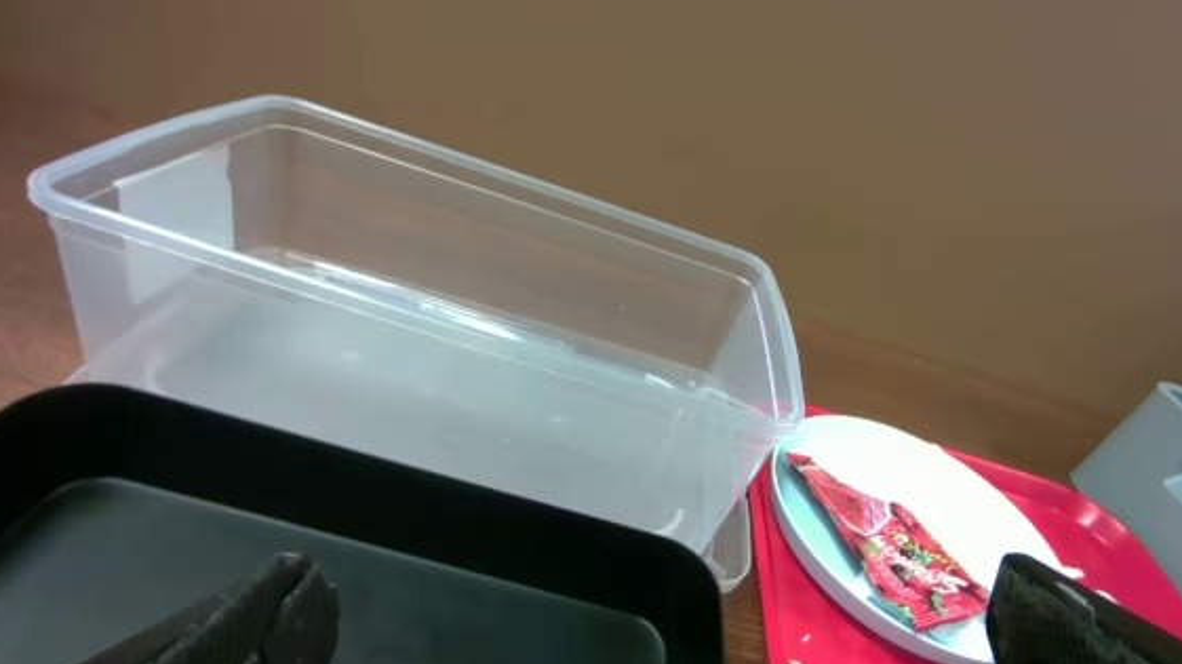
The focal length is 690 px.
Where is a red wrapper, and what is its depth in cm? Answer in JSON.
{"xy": [936, 597], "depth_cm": 33.0}
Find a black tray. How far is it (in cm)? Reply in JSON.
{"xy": [532, 616], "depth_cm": 28.1}
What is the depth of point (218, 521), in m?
0.268
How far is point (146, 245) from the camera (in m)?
0.246
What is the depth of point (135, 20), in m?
0.515
